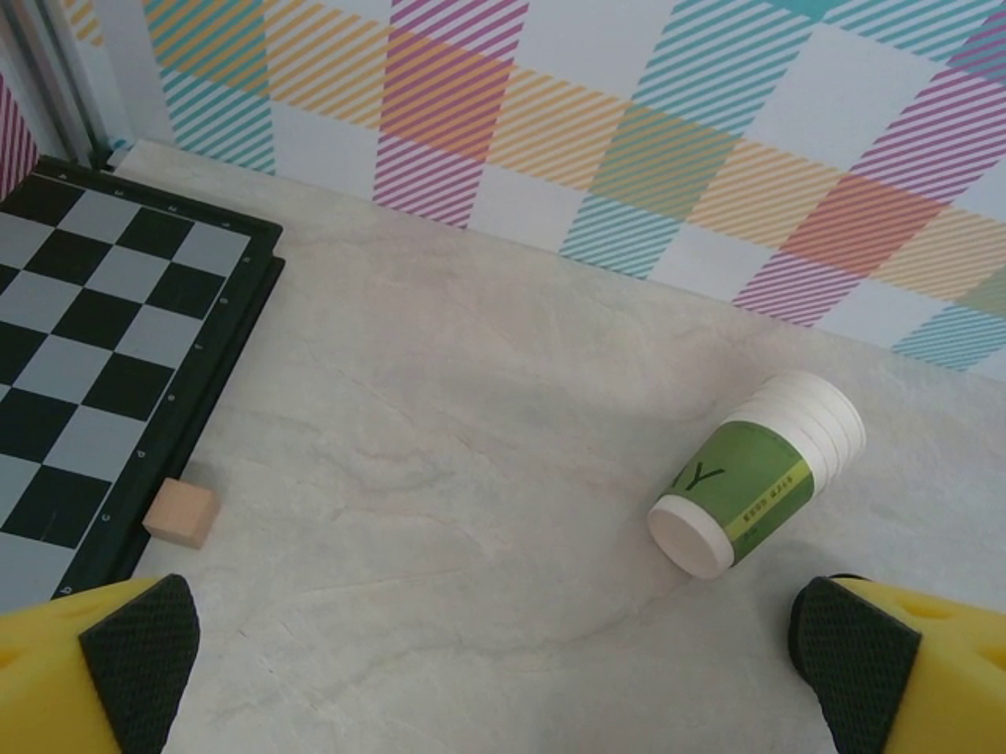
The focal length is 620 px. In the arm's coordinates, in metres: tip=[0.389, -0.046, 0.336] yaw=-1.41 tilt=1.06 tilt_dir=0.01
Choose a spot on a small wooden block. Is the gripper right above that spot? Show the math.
Small wooden block: pixel (183, 511)
Spot straight below the gripper: (356, 737)
Error right in the image: about -0.115 m
Error up in the image: about 0.113 m
Image right, in the arm's axes = (cos(yaw), sin(yaw)) = (cos(-1.41), sin(-1.41)) = (0.160, -0.987)
Image up, in the arm's axes = (-sin(yaw), cos(yaw)) = (0.987, 0.160)
Move = error right * image right + error up * image up = -0.115 * (0.160, -0.987) + 0.113 * (0.987, 0.160) = (0.093, 0.132) m
Goal = tip + move = (0.389, -0.046) + (0.093, 0.132) = (0.482, 0.086) m
Distance to move = sqrt(0.093^2 + 0.132^2) = 0.161 m
Lined up (within 0.02 m)? 0.161 >= 0.02, so no
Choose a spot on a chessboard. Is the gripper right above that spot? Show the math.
Chessboard: pixel (137, 286)
Spot straight below the gripper: (356, 737)
Error right in the image: about -0.180 m
Error up in the image: about 0.260 m
Image right, in the arm's axes = (cos(yaw), sin(yaw)) = (cos(-1.41), sin(-1.41)) = (0.160, -0.987)
Image up, in the arm's axes = (-sin(yaw), cos(yaw)) = (0.987, 0.160)
Move = error right * image right + error up * image up = -0.180 * (0.160, -0.987) + 0.260 * (0.987, 0.160) = (0.228, 0.219) m
Goal = tip + move = (0.389, -0.046) + (0.228, 0.219) = (0.617, 0.173) m
Distance to move = sqrt(0.228^2 + 0.219^2) = 0.316 m
Lined up (within 0.02 m)? 0.316 >= 0.02, so no
